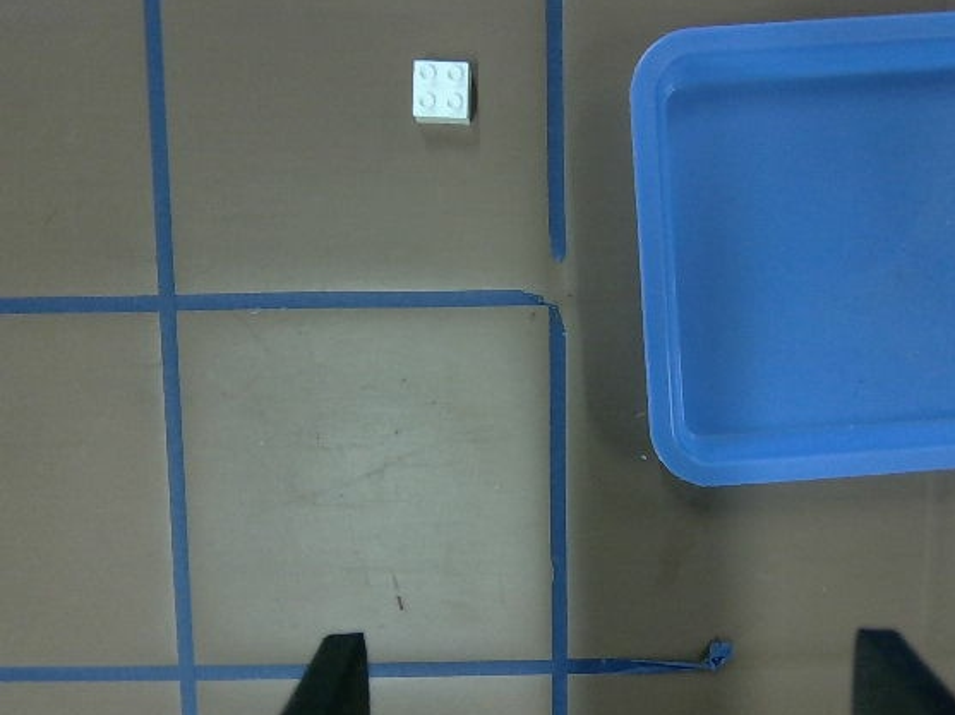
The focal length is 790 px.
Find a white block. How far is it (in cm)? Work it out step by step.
Pixel: (439, 81)
Edges: (441, 60), (441, 122)
Apparent size = 122 - 60 = 62 px
Real size ≈ 3.6 cm
Distance from the camera = focal length × real size / apparent size = 790 × 3.6 / 62 = 45.9 cm
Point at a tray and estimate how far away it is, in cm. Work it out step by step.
Pixel: (866, 189)
Edges: (861, 17), (887, 473)
Apparent size = √((887 - 861)² + (473 - 17)²) = 457 px
Real size ≈ 26.5 cm
Distance from the camera = focal length × real size / apparent size = 790 × 26.5 / 457 = 45.8 cm
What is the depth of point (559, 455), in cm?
50.5
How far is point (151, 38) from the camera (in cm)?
48.0
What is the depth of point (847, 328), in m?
0.497
